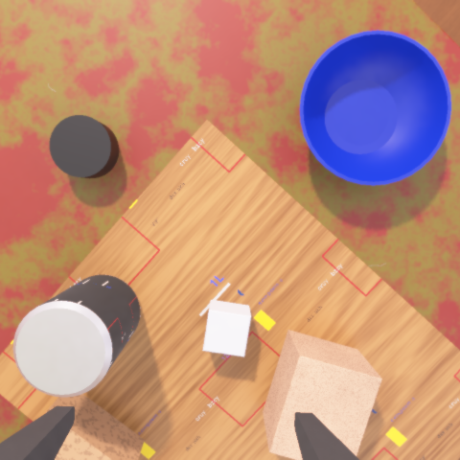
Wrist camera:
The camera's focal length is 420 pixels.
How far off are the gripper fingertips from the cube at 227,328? 222 millimeters
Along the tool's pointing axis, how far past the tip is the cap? 228 millimeters
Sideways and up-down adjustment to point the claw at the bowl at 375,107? 161 millimeters right, then 170 millimeters up
